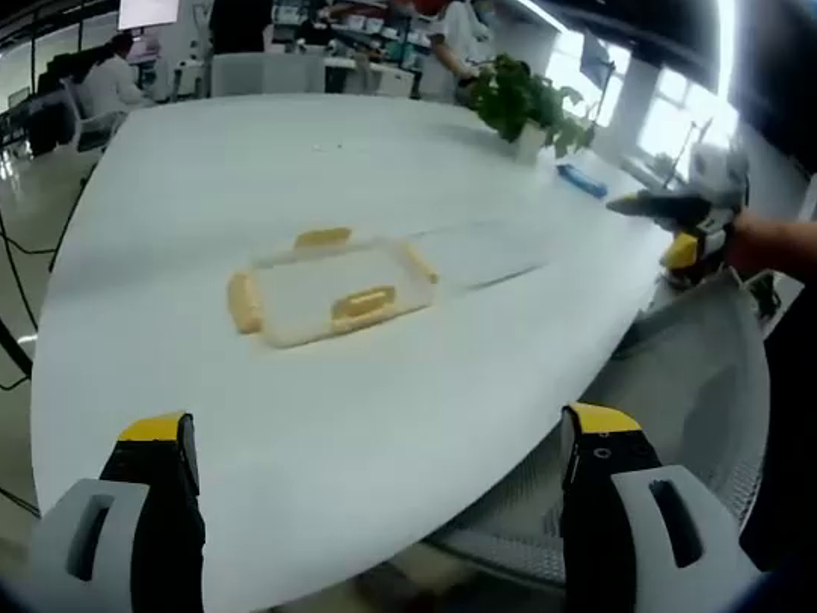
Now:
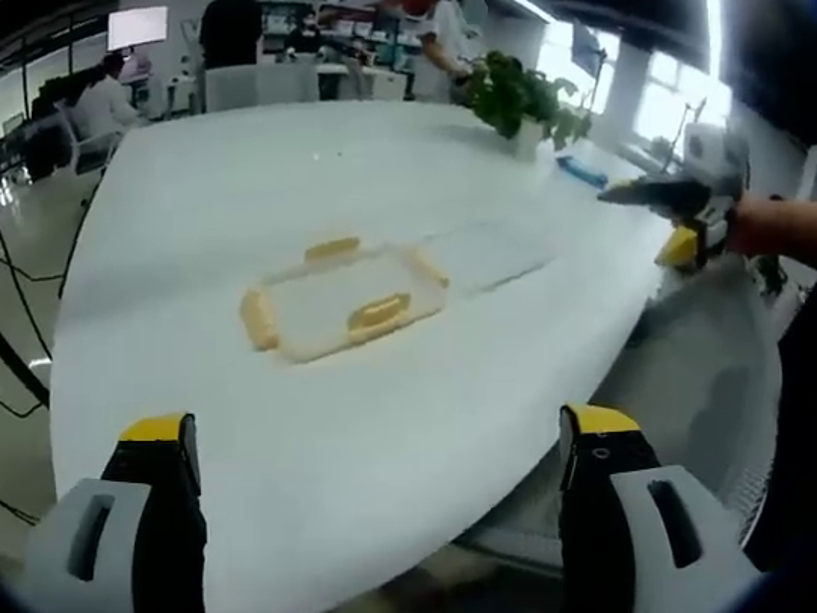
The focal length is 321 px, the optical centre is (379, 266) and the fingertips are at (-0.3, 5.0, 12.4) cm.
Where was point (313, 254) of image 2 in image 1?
[303, 241]
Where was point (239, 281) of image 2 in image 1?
[228, 265]
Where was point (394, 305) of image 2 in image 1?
[380, 297]
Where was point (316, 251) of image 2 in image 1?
[307, 238]
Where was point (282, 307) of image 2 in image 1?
[268, 291]
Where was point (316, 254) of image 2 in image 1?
[306, 241]
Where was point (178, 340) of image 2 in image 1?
[165, 321]
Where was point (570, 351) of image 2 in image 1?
[557, 355]
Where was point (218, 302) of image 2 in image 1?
[204, 286]
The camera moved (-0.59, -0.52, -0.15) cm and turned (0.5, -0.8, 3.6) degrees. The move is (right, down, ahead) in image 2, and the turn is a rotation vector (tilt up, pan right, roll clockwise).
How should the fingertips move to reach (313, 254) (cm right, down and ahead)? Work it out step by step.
Match in image 1: (303, 241)
Lens distortion: small
Corrected for the turn = (303, 241) rotated by (-0.5, 0.8, -3.6) degrees = (306, 249)
Shift in x = 306 - 313 = -7 px, too small to triangulate
Depth by eye ≈ 32.0 cm
Right of the camera = (x - centre x) · depth / focal length = (313 - 379) · 32.0 / 321 = -6.6 cm
Down from the camera = (y - centre y) · depth / focal length = (254 - 266) · 32.0 / 321 = -1.2 cm
From the fingertips = (right, down, depth) - fingertips = (-6.6, -1.2, 32.0) - (-0.3, 5.0, 12.4) = (-6.3, -6.2, 19.6) cm
Between the fingers? no
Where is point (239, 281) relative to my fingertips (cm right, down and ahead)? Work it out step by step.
Match in image 1: (228, 265)
Lens distortion: small
Corrected for the turn = (228, 265) rotated by (-0.5, 0.8, -3.6) degrees = (234, 277)
Shift in x = 234 - 239 = -5 px, too small to triangulate
Depth by eye ≈ 30.7 cm
Right of the camera ≈ -14.3 cm
Down from the camera ≈ 1.6 cm
From the fingertips = (right, down, depth) - fingertips = (-14.3, 1.6, 30.7) - (-0.3, 5.0, 12.4) = (-14.0, -3.4, 18.3) cm
Between the fingers? no
